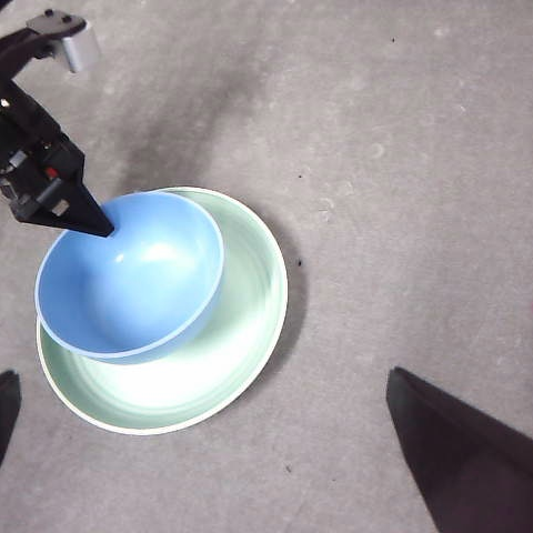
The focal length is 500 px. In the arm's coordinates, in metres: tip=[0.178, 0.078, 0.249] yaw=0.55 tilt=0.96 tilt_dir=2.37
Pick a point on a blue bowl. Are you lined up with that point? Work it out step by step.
Blue bowl: pixel (123, 297)
Going straight down, the gripper lands at: (323, 498)
Error right in the picture ~ -0.136 m
Error up in the picture ~ 0.146 m
Picture right, in the arm's axes = (cos(yaw), sin(yaw)) = (cos(0.55), sin(0.55)) = (0.853, 0.523)
Picture up, in the arm's axes = (-sin(yaw), cos(yaw)) = (-0.523, 0.853)
Move = error right * picture right + error up * picture up = -0.136 * (0.853, 0.523) + 0.146 * (-0.523, 0.853) = (-0.192, 0.053) m
Target = tip + move = (0.178, 0.078) + (-0.192, 0.053) = (-0.014, 0.131) m
Length of the move = sqrt((-0.192)**2 + 0.053**2) = 0.199 m
Lined up (within 0.02 m)? 0.199 >= 0.02, so no
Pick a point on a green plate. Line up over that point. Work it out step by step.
Green plate: pixel (166, 394)
Going straight down, the gripper lands at: (323, 498)
Error right in the picture ~ -0.105 m
Error up in the picture ~ 0.070 m
Picture right, in the arm's axes = (cos(yaw), sin(yaw)) = (cos(0.55), sin(0.55)) = (0.853, 0.523)
Picture up, in the arm's axes = (-sin(yaw), cos(yaw)) = (-0.523, 0.853)
Move = error right * picture right + error up * picture up = -0.105 * (0.853, 0.523) + 0.070 * (-0.523, 0.853) = (-0.126, 0.005) m
Target = tip + move = (0.178, 0.078) + (-0.126, 0.005) = (0.052, 0.083) m
Length of the move = sqrt((-0.126)**2 + 0.005**2) = 0.126 m
Already lined up (within 0.02 m)? 0.126 >= 0.02, so no
